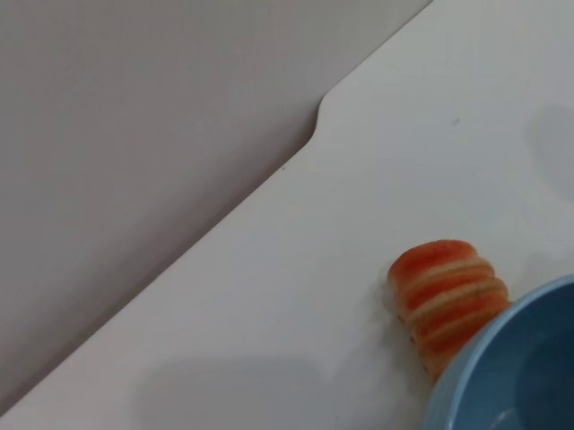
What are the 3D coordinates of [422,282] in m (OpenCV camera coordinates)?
(0.077, 0.036, 0.298)

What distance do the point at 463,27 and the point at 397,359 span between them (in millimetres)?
319

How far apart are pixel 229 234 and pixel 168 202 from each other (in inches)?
1.80

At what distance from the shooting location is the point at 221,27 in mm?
316

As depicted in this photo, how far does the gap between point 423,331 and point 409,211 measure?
10.3 cm

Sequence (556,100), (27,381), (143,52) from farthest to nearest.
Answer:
(556,100) > (27,381) > (143,52)

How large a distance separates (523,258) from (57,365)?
30.2cm

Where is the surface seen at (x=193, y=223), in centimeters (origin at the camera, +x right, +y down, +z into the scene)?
(-6.4, 0.4, 39.6)

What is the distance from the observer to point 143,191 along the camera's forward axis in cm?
33.8

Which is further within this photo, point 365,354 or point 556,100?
point 556,100

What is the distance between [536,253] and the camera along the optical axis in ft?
1.129

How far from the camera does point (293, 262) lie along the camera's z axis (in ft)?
1.154

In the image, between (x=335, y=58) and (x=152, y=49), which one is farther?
(x=335, y=58)

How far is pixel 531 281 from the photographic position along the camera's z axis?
0.333m

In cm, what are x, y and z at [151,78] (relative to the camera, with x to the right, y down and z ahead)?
(-7.0, -7.5, 29.5)

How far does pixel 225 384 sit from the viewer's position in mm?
307

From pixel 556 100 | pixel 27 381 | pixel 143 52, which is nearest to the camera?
pixel 143 52

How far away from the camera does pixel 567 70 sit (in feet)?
1.451

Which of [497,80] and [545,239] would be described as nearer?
[545,239]

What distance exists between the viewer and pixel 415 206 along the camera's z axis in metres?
0.372

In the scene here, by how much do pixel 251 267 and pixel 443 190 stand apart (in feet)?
0.470

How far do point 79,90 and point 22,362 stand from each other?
0.176 meters

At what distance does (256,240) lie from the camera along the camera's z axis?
36.5cm
